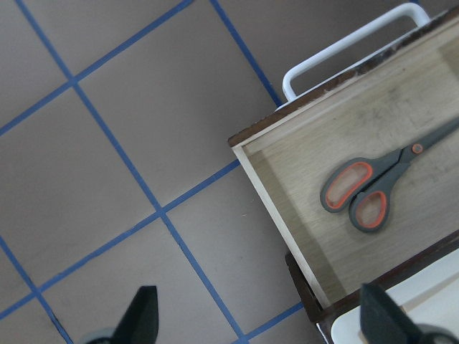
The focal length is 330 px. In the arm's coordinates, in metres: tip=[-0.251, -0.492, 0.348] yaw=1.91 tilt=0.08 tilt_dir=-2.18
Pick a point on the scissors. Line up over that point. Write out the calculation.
Scissors: at (362, 183)
Going straight down, the gripper lands at: (249, 200)
Gap right in the picture: about 0.129 m
Gap up in the picture: about 0.035 m
Picture right, in the arm's axes = (cos(yaw), sin(yaw)) = (cos(1.91), sin(1.91)) = (-0.333, 0.943)
Picture up, in the arm's axes = (-sin(yaw), cos(yaw)) = (-0.943, -0.333)
Move = gap right * picture right + gap up * picture up = 0.129 * (-0.333, 0.943) + 0.035 * (-0.943, -0.333) = (-0.076, 0.110) m
Goal = tip + move = (-0.251, -0.492) + (-0.076, 0.110) = (-0.327, -0.382) m
Distance to move = sqrt((-0.076)^2 + 0.110^2) = 0.134 m
Already lined up (within 0.02 m)? 0.134 >= 0.02, so no
